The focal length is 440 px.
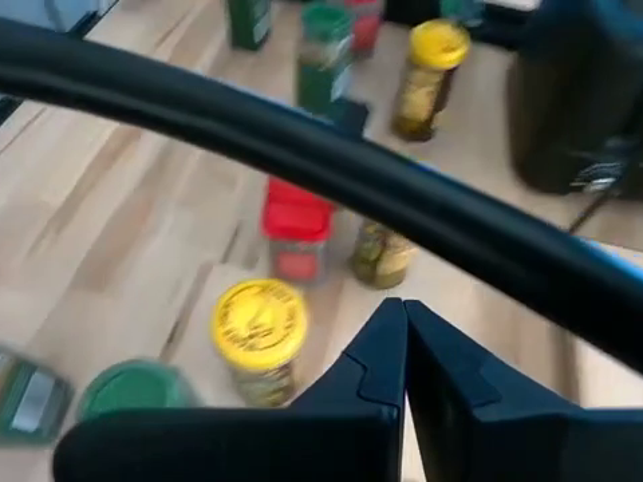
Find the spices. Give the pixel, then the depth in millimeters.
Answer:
[261,334], 222 millimeters

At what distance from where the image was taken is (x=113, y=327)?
335 mm

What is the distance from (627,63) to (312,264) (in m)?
0.277

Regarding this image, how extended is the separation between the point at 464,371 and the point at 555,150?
381 millimetres

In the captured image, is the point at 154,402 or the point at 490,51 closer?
the point at 154,402

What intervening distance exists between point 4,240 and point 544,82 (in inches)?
19.30

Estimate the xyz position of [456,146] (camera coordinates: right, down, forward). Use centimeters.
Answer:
(14.4, -10.0, 45.1)

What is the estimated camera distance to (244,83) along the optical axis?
0.488 meters

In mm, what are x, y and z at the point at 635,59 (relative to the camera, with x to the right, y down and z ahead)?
(229, -133, 295)

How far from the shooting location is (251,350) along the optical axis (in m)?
0.217

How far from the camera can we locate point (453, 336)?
0.262ft

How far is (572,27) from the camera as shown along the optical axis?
354 mm

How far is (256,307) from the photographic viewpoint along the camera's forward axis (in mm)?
230

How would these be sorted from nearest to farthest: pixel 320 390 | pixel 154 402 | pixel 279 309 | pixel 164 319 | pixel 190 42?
1. pixel 320 390
2. pixel 154 402
3. pixel 279 309
4. pixel 164 319
5. pixel 190 42

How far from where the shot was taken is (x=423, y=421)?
3.18 inches

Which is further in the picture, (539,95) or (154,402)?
(539,95)

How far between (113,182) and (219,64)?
191mm

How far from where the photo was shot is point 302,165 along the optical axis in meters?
0.048
